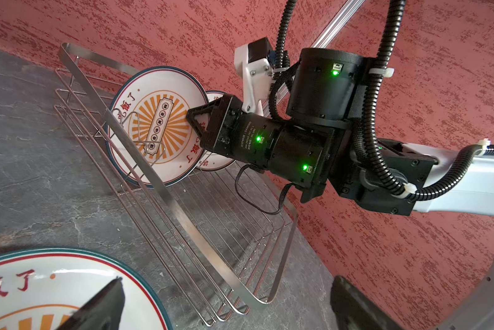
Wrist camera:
The white orange-sunburst plate @ [16, 294] would fall on which page of a book spread, left or right, if the image is printed mirrored?
right
Suppose the image is mirrored across its vertical midline. Is the white orange-sunburst plate @ [16, 294] then right or left of centre?
right
